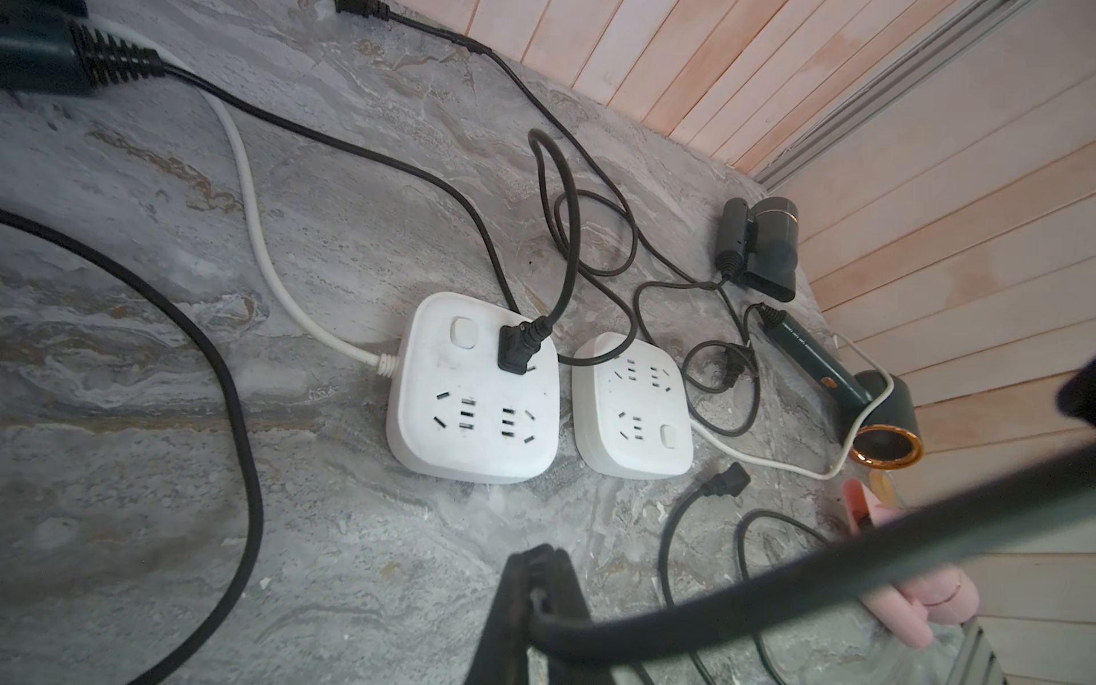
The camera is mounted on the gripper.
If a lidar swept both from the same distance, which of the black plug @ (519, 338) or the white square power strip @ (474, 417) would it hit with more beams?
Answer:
the white square power strip
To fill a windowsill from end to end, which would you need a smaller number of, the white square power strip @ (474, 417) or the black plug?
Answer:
the white square power strip
